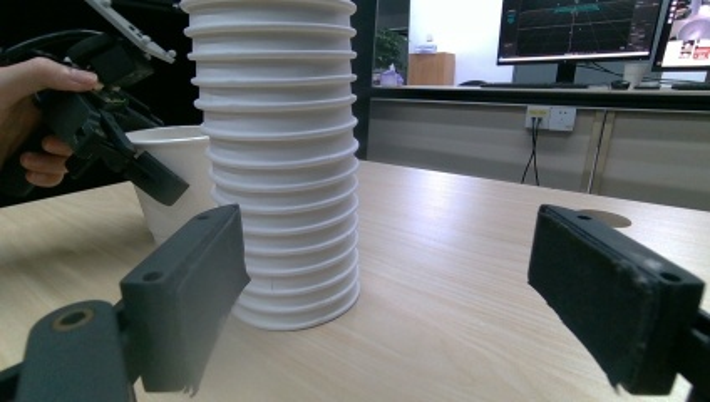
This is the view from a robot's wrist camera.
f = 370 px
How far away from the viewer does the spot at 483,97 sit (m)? 1.53 meters
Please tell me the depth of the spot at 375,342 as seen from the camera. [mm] 196 millimeters
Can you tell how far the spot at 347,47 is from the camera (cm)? 19 centimeters
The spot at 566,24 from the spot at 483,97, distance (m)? 0.42 meters
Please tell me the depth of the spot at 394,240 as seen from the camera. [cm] 32 centimeters
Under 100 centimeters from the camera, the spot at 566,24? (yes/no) no
